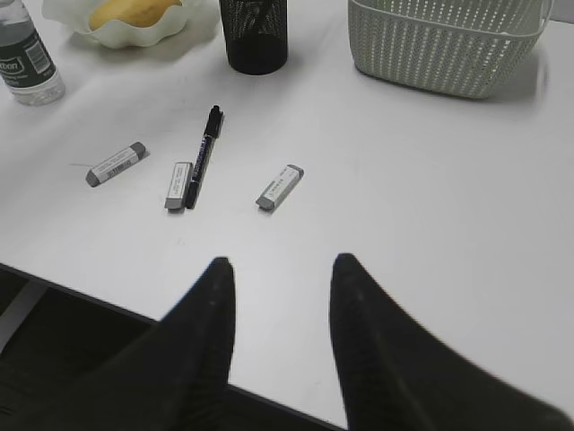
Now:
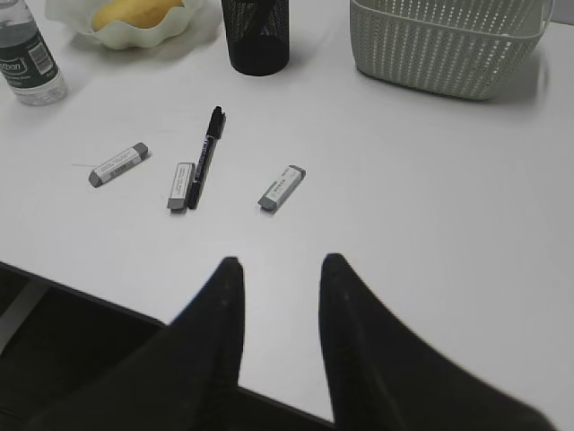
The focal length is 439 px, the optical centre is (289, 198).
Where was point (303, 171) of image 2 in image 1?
[301, 171]
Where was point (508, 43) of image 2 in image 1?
[507, 41]
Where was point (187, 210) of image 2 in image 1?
[185, 210]
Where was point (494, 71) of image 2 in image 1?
[493, 69]
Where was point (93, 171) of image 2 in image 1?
[91, 171]
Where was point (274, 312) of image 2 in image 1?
[272, 313]
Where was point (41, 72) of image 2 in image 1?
[38, 71]
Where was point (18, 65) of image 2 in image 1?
[15, 65]
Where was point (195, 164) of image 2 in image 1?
[192, 164]
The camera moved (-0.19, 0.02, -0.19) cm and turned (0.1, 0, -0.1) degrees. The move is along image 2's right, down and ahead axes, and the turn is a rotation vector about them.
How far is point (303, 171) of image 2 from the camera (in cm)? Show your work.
In image 1: (301, 171)
Lens distortion: small
With the camera's turn undone = (301, 171) rotated by (-0.1, 0, 0.1) degrees = (301, 172)
Disparity in x = 301 - 303 = -2 px, too small to triangulate
Depth: about 43.3 cm
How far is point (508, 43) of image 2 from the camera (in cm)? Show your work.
In image 1: (507, 41)
Lens distortion: small
With the camera's turn undone = (507, 41) rotated by (-0.1, 0, 0.1) degrees = (507, 42)
Disparity in x = 507 - 508 = -1 px, too small to triangulate
Depth: about 42.3 cm
